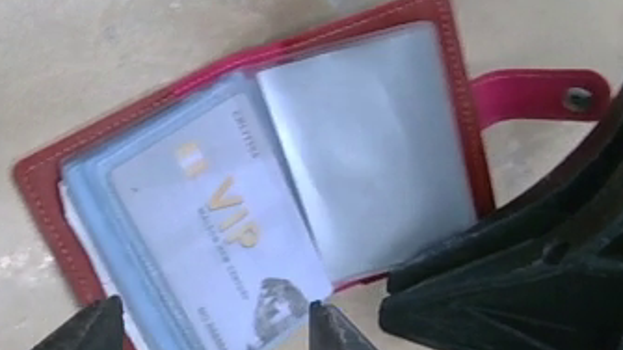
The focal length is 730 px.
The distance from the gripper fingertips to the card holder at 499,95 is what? 18.9 centimetres
